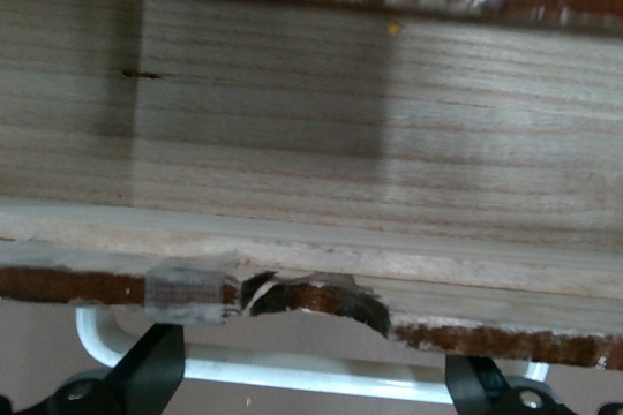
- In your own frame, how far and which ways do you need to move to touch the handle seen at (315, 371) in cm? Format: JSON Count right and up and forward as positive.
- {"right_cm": 0.1, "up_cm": -0.8, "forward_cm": -0.5}
